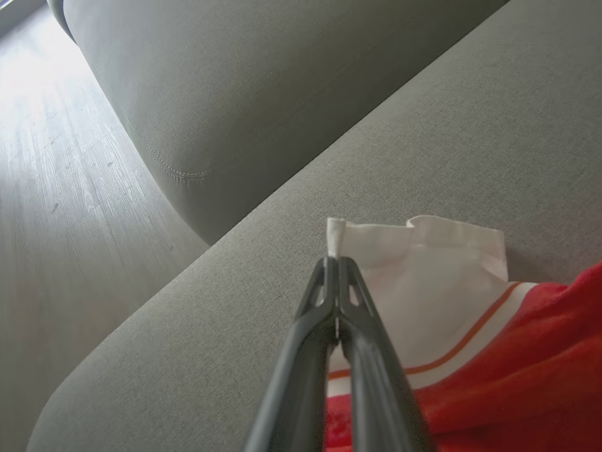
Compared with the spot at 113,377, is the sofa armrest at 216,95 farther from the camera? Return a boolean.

true

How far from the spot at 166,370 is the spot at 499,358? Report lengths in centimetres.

~21.3 cm

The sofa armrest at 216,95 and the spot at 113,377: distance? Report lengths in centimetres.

~31.6 cm

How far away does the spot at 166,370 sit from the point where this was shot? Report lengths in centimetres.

~22.2 cm

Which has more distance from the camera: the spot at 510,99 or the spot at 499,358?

the spot at 510,99

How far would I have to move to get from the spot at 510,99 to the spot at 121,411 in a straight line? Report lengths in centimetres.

~35.8 cm

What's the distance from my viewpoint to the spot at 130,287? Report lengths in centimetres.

~80.9 cm

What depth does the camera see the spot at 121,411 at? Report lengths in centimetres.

~22.2 cm

